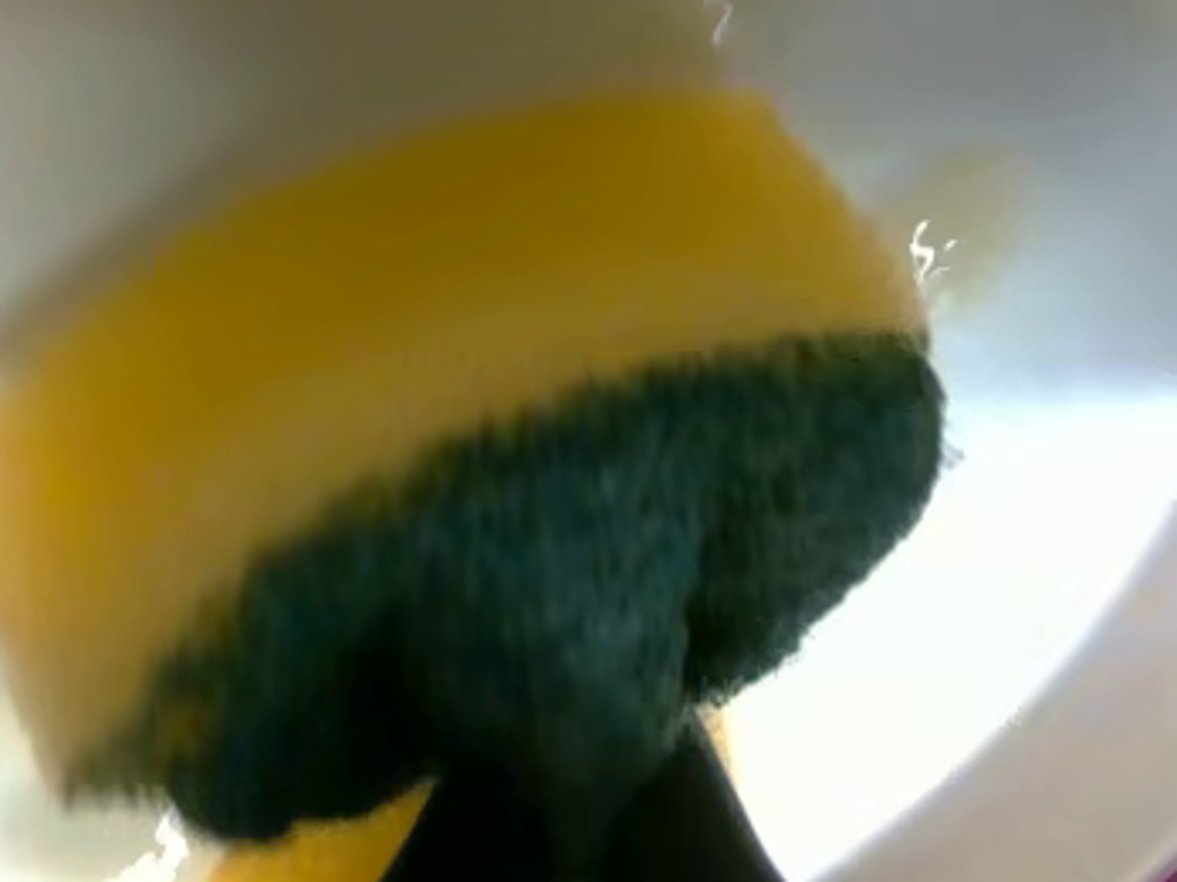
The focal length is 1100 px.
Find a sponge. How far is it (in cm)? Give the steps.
Position in the image: (427, 481)
Opposite edges: (337, 165), (597, 836)
Size in pixels = √((597 - 337)² + (836 - 165)²) = 720 px
Physical size ≈ 4.9 cm
Distance = focal length · physical size / size in pixels = 1100 · 4.9 / 720 = 7.5 cm
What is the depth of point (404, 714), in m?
0.078
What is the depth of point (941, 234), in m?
0.096
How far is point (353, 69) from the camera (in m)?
0.073
